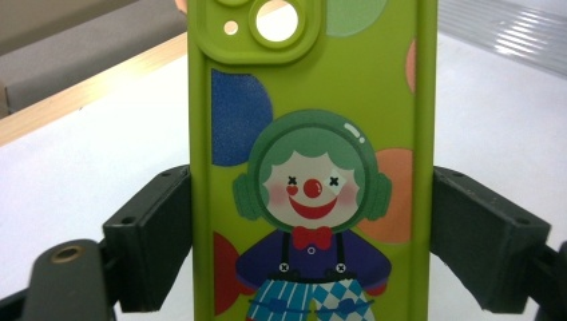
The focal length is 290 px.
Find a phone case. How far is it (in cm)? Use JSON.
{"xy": [312, 70], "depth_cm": 8.0}
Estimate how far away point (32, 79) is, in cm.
152.2
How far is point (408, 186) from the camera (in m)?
0.082
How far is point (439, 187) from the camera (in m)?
0.080
